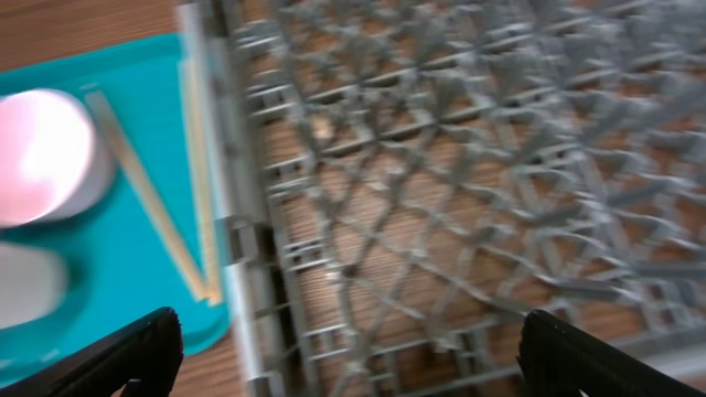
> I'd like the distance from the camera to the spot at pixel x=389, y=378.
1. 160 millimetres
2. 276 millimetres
2
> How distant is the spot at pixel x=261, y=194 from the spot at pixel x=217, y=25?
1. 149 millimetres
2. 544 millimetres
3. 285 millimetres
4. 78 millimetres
1
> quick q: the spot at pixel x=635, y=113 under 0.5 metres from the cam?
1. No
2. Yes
2
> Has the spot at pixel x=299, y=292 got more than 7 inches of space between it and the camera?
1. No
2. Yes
2
